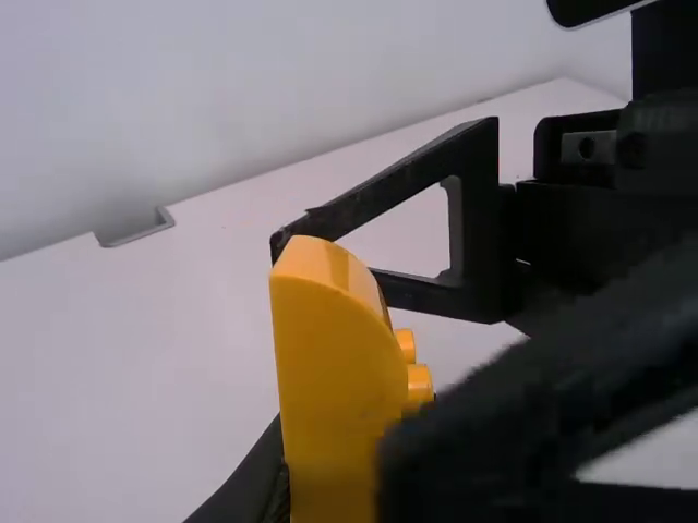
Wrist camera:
Of the spot at pixel (x=382, y=84) and the yellow block seen at (x=333, y=381), the shallower in depth is the yellow block seen at (x=333, y=381).
In camera coordinates, the spot at pixel (x=119, y=118) has a depth of 36.4 cm.
Relative to the camera, the spot at pixel (x=637, y=247) sits at a depth of 10.3 cm.
The distance from the yellow block seen at (x=333, y=381) to the spot at pixel (x=382, y=84) is 53.7 cm.
Measured from the camera, the spot at pixel (x=420, y=303) sits behind the spot at pixel (x=308, y=461) by 7.1 cm.
